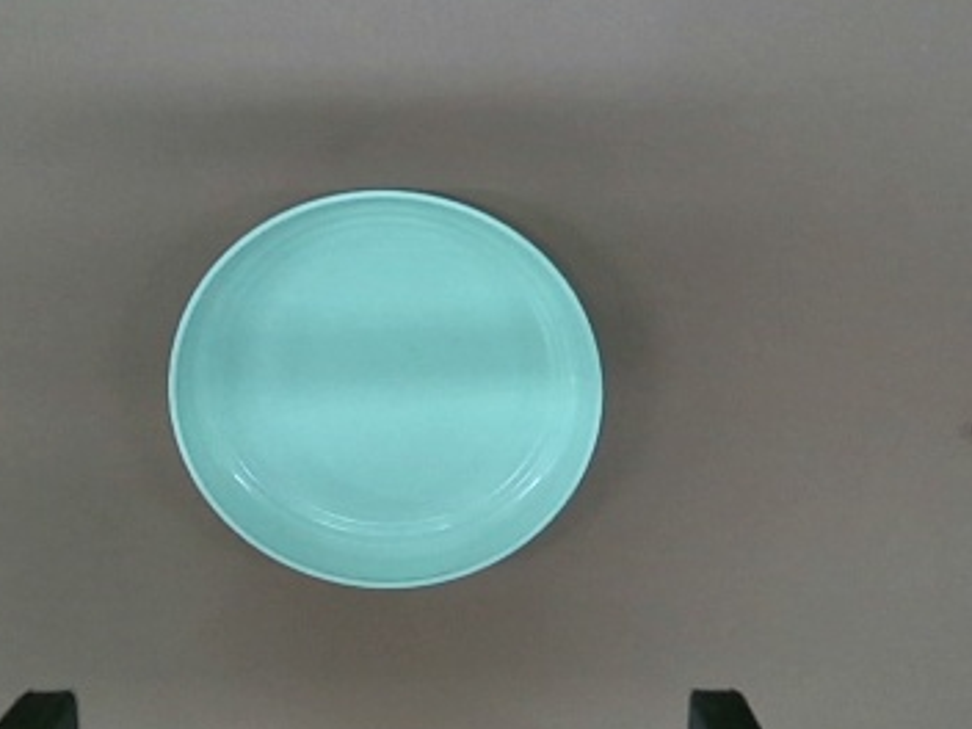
Measured side to side, is the green plate larger than 10 cm?
Yep.
